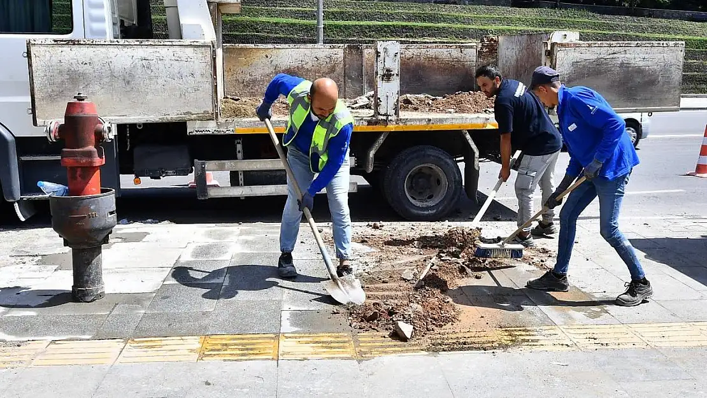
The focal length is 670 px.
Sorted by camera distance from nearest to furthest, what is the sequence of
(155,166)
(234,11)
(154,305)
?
(154,305) < (155,166) < (234,11)

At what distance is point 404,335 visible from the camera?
166 inches

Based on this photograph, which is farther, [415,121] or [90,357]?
[415,121]

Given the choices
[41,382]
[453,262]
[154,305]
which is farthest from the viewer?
[453,262]

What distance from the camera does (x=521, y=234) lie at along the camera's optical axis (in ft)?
21.6

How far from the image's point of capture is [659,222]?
7.72 m

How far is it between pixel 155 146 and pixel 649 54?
5781 millimetres

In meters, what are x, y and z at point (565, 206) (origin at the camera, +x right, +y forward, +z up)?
(1.64, 5.16, -0.06)

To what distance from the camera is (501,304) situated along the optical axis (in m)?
4.91

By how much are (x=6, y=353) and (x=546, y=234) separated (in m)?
5.11

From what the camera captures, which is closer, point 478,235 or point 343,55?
point 478,235

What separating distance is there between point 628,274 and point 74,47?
5.46m

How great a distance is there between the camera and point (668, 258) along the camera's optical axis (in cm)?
614

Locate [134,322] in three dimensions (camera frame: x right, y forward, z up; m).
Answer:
(-1.47, 4.46, -0.83)

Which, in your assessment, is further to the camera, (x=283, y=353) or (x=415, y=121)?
(x=415, y=121)

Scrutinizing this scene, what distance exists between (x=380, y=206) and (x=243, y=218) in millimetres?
1797

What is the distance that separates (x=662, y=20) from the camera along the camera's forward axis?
3425 centimetres

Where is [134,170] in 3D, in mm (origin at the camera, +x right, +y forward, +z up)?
(-2393, 7273, 306)

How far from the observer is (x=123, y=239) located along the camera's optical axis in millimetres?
6605

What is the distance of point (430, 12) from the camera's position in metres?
29.4

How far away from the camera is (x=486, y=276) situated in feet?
18.3

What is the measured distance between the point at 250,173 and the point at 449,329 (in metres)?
3.73

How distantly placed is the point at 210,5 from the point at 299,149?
3830 millimetres
